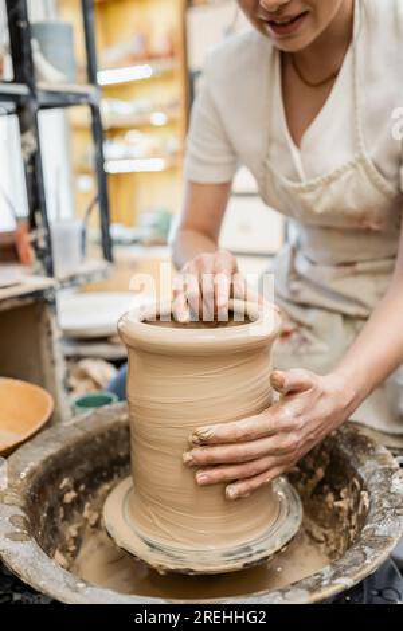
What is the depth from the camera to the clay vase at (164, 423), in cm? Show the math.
Edges: (231, 301), (245, 540)
Physical span across the view ≈ 34.0 cm
Span in pixels = √((245 - 231)² + (540 - 301)²) = 239 px
Focal length ≈ 570 px
Depth = focal length × physical span / span in pixels = 570 × 34.0 / 239 = 81.1 cm
